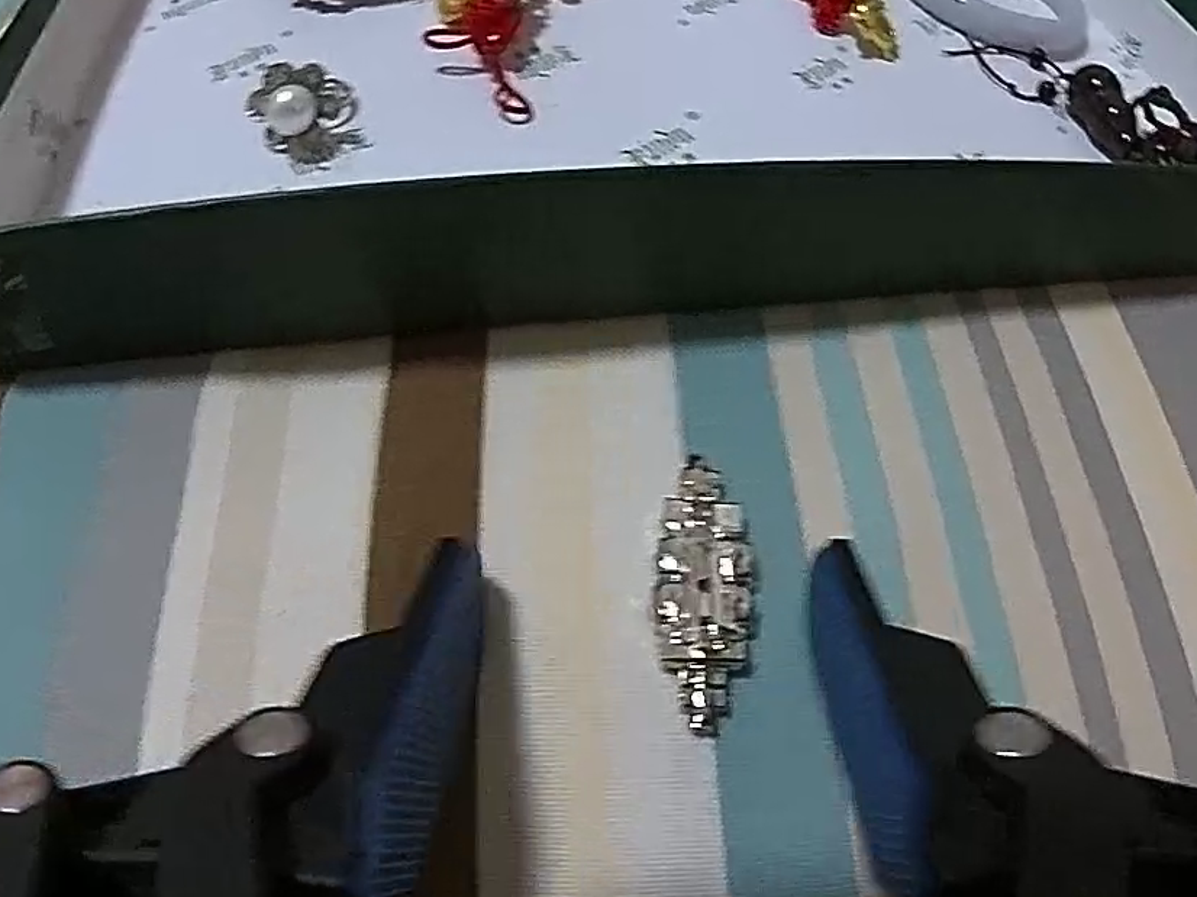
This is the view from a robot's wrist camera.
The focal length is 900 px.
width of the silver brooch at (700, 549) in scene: 1.5 centimetres
